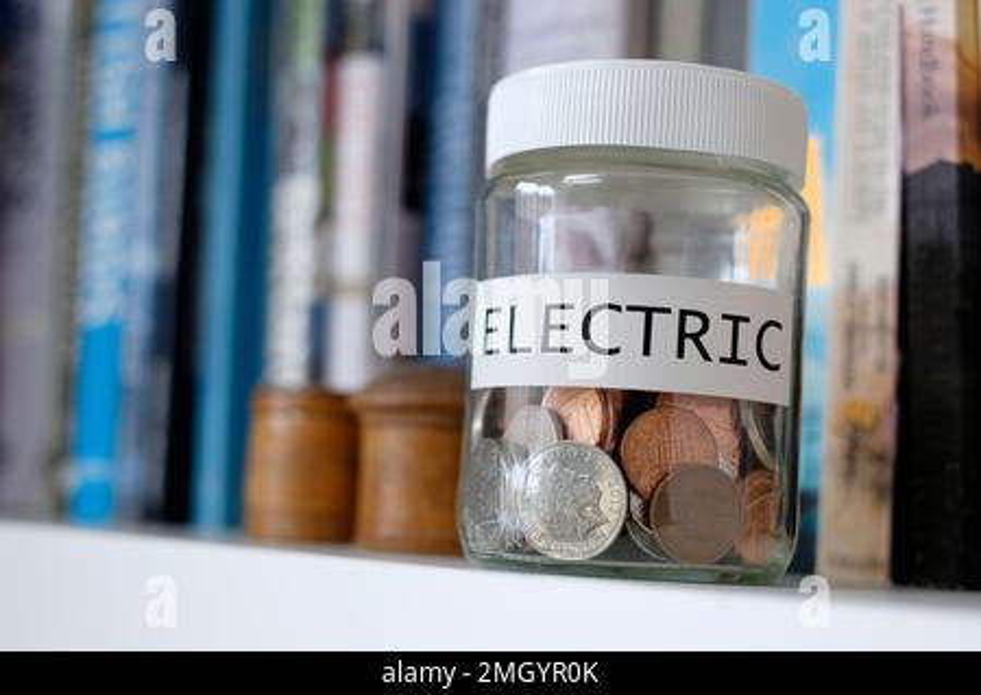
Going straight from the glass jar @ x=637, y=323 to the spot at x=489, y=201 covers 7.4 centimetres.
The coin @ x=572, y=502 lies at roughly 47.3 centimetres from the camera.
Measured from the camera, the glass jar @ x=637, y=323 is 47.4 centimetres away.
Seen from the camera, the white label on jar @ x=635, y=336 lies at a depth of 47.4 centimetres.
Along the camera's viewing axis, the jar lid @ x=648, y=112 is 48.6 centimetres out.
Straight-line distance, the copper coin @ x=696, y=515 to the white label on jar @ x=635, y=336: 4.0 centimetres.
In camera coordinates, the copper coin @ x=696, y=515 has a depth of 47.2 centimetres.
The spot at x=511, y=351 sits 49.4 centimetres from the camera.
